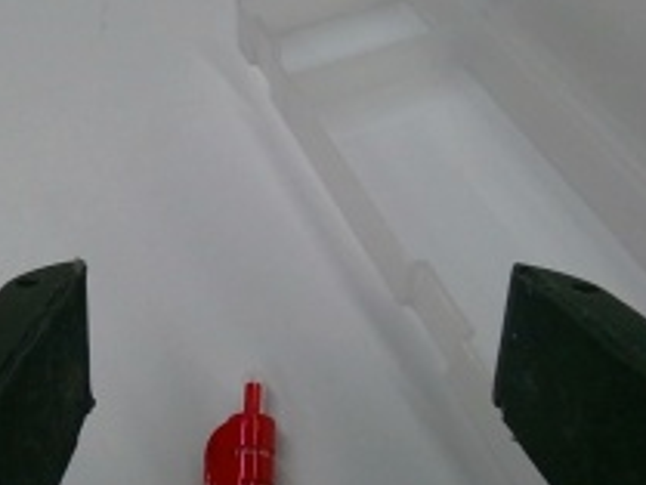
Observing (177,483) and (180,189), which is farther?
(180,189)

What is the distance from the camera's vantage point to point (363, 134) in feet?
0.72

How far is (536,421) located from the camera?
95 millimetres

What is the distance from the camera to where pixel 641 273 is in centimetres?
20.1

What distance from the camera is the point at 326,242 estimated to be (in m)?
0.20

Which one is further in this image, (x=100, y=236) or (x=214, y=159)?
(x=214, y=159)

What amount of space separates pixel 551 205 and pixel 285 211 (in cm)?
7.9

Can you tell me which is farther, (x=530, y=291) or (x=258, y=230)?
(x=258, y=230)

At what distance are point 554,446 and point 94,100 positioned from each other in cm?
18.4

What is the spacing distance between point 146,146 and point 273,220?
50 millimetres

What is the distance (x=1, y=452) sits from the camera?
65 millimetres

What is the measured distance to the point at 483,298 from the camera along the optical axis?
0.627 feet

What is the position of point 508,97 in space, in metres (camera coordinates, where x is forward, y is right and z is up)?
(0.236, 0.061, 0.048)

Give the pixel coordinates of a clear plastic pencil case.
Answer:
[561,149]

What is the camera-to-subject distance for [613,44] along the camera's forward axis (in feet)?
0.80

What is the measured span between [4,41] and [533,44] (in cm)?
19.0

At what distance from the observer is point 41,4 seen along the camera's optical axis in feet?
0.81

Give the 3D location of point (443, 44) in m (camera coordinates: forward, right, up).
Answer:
(0.248, 0.042, 0.070)
